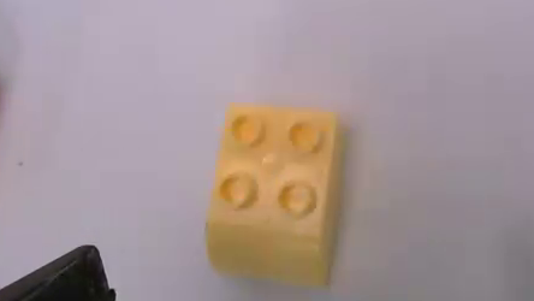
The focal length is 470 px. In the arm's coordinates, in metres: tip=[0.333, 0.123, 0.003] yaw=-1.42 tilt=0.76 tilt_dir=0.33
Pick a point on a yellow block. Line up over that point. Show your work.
Yellow block: at (271, 228)
Where the gripper would land: (361, 261)
Offset right in the image ~ -0.021 m
Offset up in the image ~ 0.009 m
Image right, in the arm's axes = (cos(yaw), sin(yaw)) = (cos(-1.42), sin(-1.42)) = (0.150, -0.989)
Image up, in the arm's axes = (-sin(yaw), cos(yaw)) = (0.989, 0.150)
Move = offset right * image right + offset up * image up = -0.021 * (0.150, -0.989) + 0.009 * (0.989, 0.150) = (0.006, 0.022) m
Target = tip + move = (0.333, 0.123) + (0.006, 0.022) = (0.339, 0.145) m
Distance to move = sqrt(0.006**2 + 0.022**2) = 0.023 m
Already lined up (within 0.02 m)? 0.023 >= 0.02, so no
